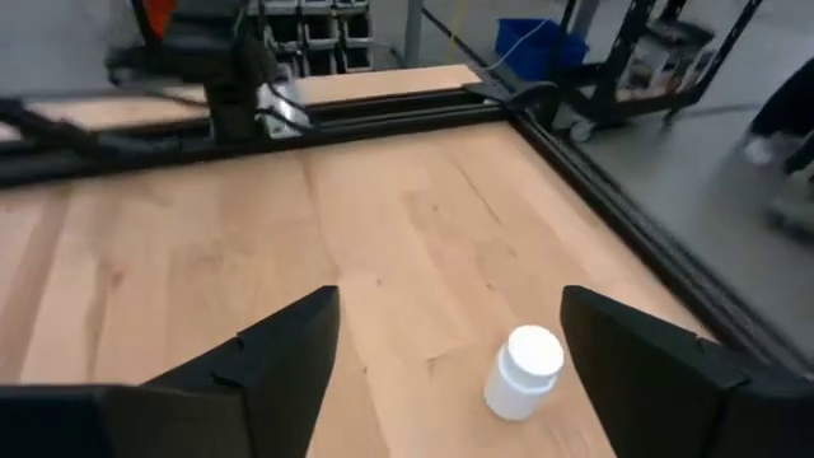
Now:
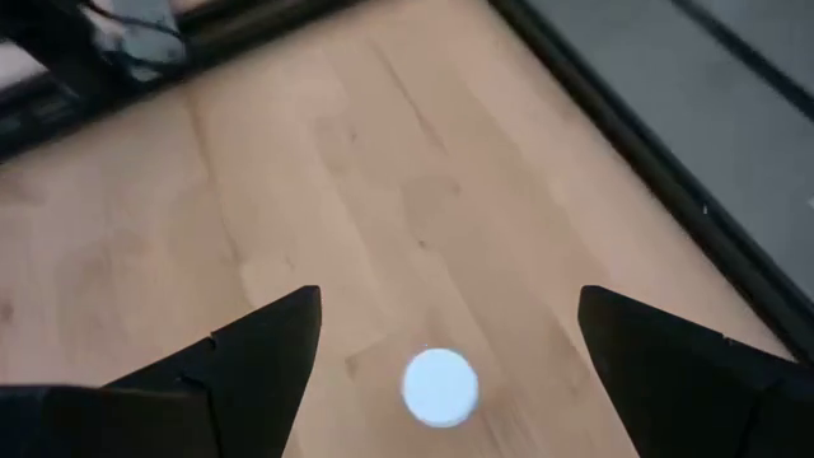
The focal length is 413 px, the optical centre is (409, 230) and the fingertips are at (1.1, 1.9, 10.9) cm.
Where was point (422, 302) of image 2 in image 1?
[490, 326]
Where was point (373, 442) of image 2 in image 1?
[448, 430]
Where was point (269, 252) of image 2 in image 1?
[363, 273]
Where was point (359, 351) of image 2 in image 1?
[438, 355]
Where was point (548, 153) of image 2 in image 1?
[581, 244]
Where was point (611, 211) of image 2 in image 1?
[631, 288]
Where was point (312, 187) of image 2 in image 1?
[401, 235]
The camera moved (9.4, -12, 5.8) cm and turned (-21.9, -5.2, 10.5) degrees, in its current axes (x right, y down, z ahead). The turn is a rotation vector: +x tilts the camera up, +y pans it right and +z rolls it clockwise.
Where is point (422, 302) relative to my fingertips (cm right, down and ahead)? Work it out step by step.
In image 1: (490, 326)
Lens distortion: small
With the camera's turn undone = (490, 326) rotated by (21.9, 5.2, -10.5) degrees = (531, 147)
Parallax in y = 147 - 302 = -155 px
Pixels from centre = 147 - 230 = -83 px
Depth = (focal length · move down - pixels from centre · move ahead) / parallax = (413 · (-12) - (-83) · 5.8) / (-155) = (-4956 - (-481.4)) / (-155) = -4474.6 / (-155) = 28.9 cm
Right of the camera = (x - centre x) · depth / focal length = (422 - 409) · 28.9 / 413 = 0.9 cm
Down from the camera = (y - centre y) · depth / focal length = (302 - 230) · 28.9 / 413 = 5.0 cm
Offset = (right, down, depth) - fingertips = (0.9, 5.0, 28.9) - (1.1, 1.9, 10.9) = (-0.2, 3.1, 18.0) cm
Is that point where the fingertips would close? no
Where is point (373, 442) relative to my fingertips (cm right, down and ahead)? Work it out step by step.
In image 1: (448, 430)
Lens distortion: small
With the camera's turn undone = (448, 430) rotated by (21.9, 5.2, -10.5) degrees = (500, 248)
Parallax in y = 248 - 442 = -194 px
Pixels from centre = 248 - 230 = 18 px
Depth = (focal length · move down - pixels from centre · move ahead) / parallax = (413 · (-12) - 18 · 5.8) / (-194) = (-4956 - 104.4) / (-194) = -5060.4 / (-194) = 26.1 cm
Right of the camera = (x - centre x) · depth / focal length = (373 - 409) · 26.1 / 413 = -2.3 cm
Down from the camera = (y - centre y) · depth / focal length = (442 - 230) · 26.1 / 413 = 13.4 cm
Offset = (right, down, depth) - fingertips = (-2.3, 13.4, 26.1) - (1.1, 1.9, 10.9) = (-3.4, 11.5, 15.2) cm
Is that point where the fingertips would close? no
